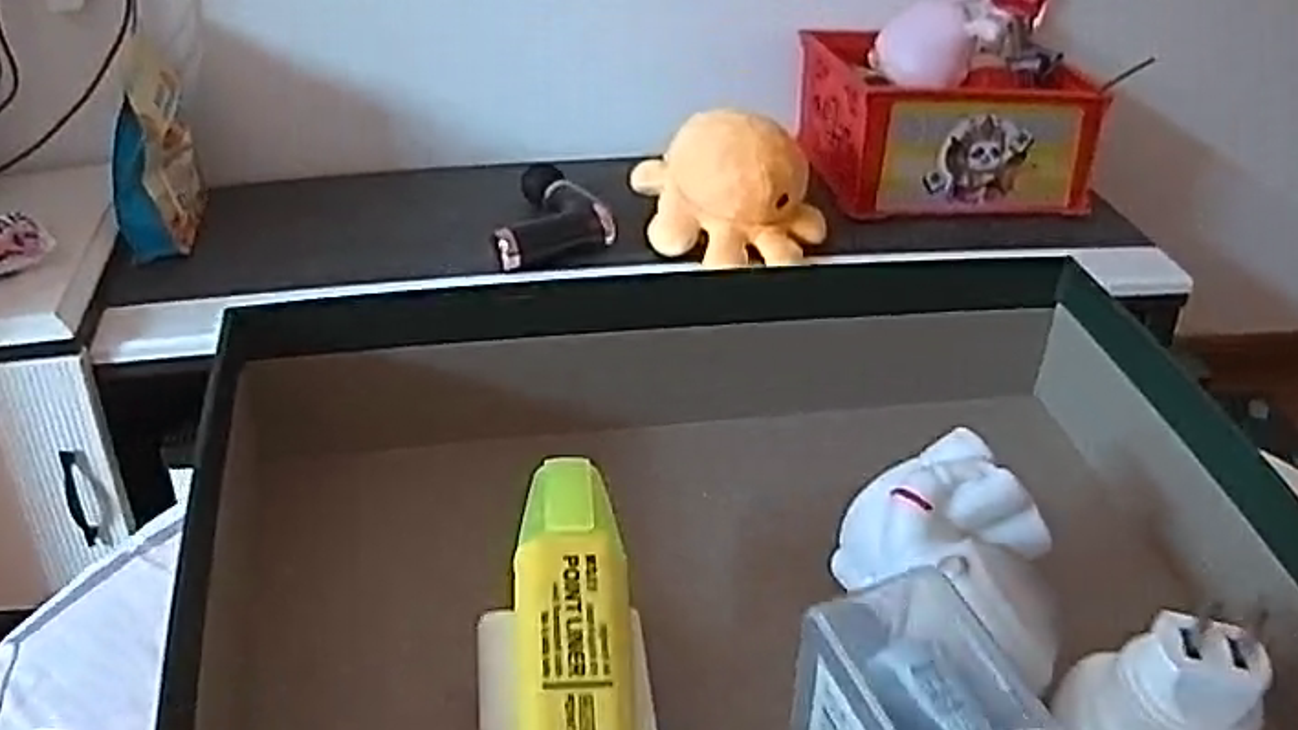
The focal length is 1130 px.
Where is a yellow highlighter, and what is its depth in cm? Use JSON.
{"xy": [569, 558], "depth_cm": 26.0}
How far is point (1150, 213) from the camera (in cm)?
149.4
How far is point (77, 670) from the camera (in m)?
0.283
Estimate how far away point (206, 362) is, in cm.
103.8
